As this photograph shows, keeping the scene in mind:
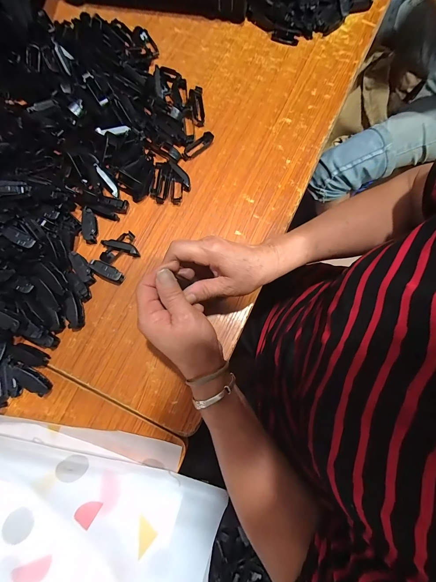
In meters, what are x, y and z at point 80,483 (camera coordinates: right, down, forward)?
(-0.148, 0.207, 0.274)

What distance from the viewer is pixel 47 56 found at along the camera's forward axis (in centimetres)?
40.9

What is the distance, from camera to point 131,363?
1.110ft

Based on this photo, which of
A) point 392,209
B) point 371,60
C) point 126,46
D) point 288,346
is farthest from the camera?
point 371,60

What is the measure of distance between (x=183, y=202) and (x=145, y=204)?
5.7 centimetres

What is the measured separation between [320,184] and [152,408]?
622 millimetres

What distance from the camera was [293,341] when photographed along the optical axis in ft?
1.166

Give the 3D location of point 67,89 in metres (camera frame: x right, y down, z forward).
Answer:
(-0.232, -0.310, 0.393)

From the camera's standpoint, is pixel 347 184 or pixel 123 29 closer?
pixel 123 29

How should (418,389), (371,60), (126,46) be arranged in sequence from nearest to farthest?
1. (418,389)
2. (126,46)
3. (371,60)

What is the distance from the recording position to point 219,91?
1.409ft

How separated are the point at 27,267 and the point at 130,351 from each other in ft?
0.558

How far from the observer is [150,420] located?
32.1 cm

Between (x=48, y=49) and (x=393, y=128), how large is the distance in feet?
2.225

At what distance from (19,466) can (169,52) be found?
64.2cm

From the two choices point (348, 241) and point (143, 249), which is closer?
point (348, 241)

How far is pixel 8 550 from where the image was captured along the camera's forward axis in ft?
0.899

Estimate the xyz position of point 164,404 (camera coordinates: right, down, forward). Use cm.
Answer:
(-6.8, 14.4, 32.6)

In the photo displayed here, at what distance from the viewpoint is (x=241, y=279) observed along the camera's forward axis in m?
0.283

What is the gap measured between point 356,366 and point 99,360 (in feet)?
0.990

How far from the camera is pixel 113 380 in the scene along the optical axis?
33.1 cm

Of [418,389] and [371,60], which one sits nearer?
[418,389]

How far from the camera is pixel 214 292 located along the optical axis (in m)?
0.285
